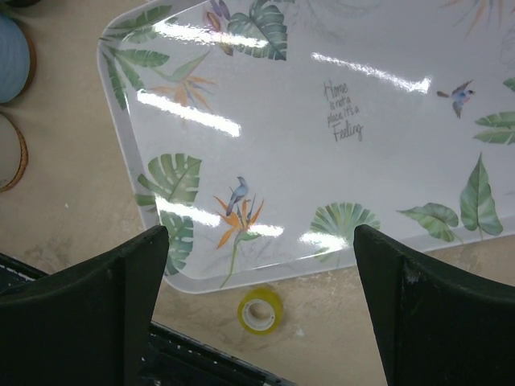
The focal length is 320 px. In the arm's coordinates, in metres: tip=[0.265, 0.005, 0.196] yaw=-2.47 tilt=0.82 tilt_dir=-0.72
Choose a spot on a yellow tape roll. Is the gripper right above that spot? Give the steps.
Yellow tape roll: pixel (263, 297)
Spot straight below the gripper: (296, 196)
Gap right in the picture ≈ -0.035 m
Gap up in the picture ≈ -0.109 m
Picture right, in the arm's axes = (cos(yaw), sin(yaw)) = (cos(-2.47), sin(-2.47)) = (-0.783, -0.622)
Picture up, in the arm's axes = (-sin(yaw), cos(yaw)) = (0.622, -0.783)
Move = gap right × picture right + gap up × picture up = -0.035 × (-0.783, -0.622) + (-0.109) × (0.622, -0.783) = (-0.040, 0.107) m
Goal = tip + move = (0.265, 0.005) + (-0.040, 0.107) = (0.225, 0.112) m
Length of the move = √((-0.040)² + 0.107²) = 0.114 m
Lined up (within 0.02 m)? 0.114 ≥ 0.02, so no
